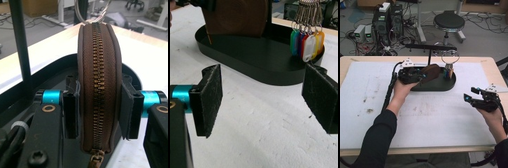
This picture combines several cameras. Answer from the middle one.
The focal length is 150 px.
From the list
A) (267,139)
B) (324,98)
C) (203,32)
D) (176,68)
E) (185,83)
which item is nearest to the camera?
(324,98)

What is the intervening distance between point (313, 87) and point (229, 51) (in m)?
0.270

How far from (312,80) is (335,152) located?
0.117 metres

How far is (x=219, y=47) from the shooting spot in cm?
35.3

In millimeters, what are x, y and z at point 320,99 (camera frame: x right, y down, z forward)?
(39, 9, 89)

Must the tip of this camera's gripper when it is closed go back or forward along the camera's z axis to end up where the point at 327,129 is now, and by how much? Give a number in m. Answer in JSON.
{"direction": "back", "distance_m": 0.030}

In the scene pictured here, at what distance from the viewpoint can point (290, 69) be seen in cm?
27.6

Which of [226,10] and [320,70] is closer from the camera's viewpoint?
[320,70]

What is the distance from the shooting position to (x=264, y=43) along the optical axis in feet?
1.162

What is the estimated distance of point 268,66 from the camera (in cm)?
28.9

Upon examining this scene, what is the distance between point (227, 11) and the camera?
24.5 centimetres

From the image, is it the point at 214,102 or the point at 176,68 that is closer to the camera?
the point at 214,102

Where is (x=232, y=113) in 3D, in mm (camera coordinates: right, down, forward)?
(-31, 42, 217)

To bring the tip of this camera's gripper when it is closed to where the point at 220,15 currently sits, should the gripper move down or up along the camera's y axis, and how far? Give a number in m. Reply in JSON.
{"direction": "up", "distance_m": 0.121}

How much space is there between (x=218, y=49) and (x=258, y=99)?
178mm

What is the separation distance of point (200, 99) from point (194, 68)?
0.252m

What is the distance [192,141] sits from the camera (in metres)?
0.189

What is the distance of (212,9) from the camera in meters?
0.244

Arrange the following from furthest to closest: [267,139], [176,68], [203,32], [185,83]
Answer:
[203,32]
[176,68]
[185,83]
[267,139]

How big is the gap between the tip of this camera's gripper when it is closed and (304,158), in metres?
0.104

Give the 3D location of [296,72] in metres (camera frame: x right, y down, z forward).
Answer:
(0.063, -0.017, 0.230)

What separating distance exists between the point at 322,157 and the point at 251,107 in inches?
4.18

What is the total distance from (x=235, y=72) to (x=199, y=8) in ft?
1.540

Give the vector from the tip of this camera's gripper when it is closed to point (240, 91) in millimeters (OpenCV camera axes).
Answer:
(-27, 5, 135)

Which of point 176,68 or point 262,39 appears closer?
point 176,68

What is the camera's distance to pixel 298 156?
16.8 centimetres

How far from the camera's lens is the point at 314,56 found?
0.907 feet
